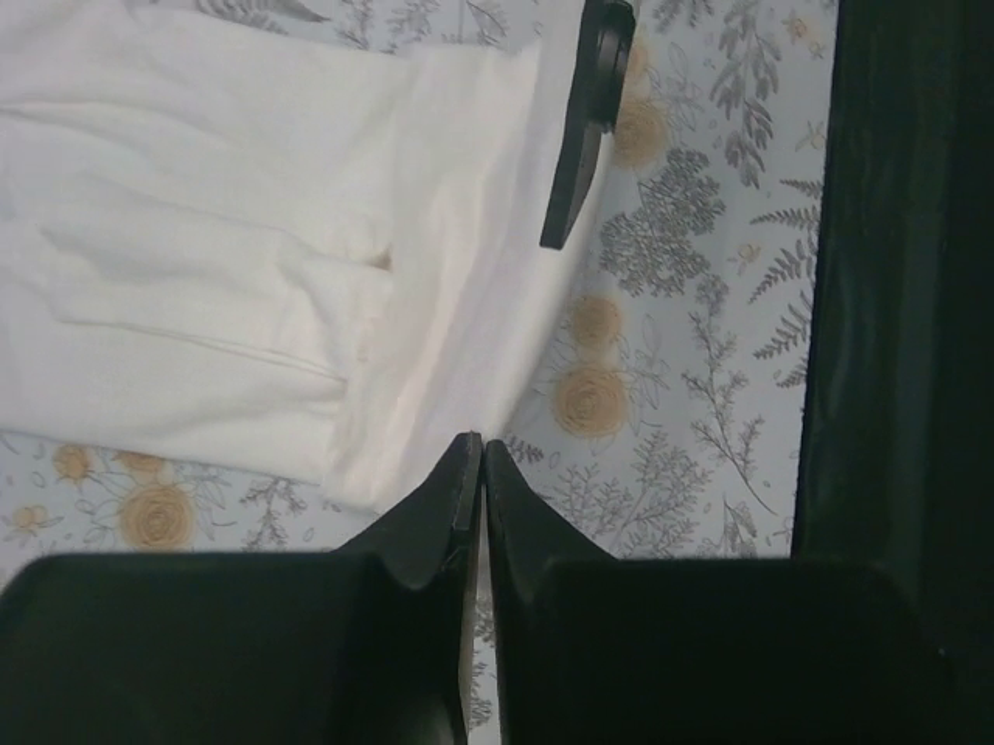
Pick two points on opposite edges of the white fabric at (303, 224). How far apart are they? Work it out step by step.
Actual size ≈ 23.7 cm
Edges: (303, 42), (303, 478)
Size in the image = 478 - 42 = 436 px
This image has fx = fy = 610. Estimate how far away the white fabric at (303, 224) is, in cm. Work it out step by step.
Depth = focal length × actual size / size in the image = 610 × 23.7 / 436 = 33.2 cm
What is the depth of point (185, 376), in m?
0.32
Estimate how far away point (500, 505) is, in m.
0.10
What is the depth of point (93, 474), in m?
0.32
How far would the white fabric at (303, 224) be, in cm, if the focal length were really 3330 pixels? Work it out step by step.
Depth = focal length × actual size / size in the image = 3330 × 23.7 / 436 = 181.0 cm
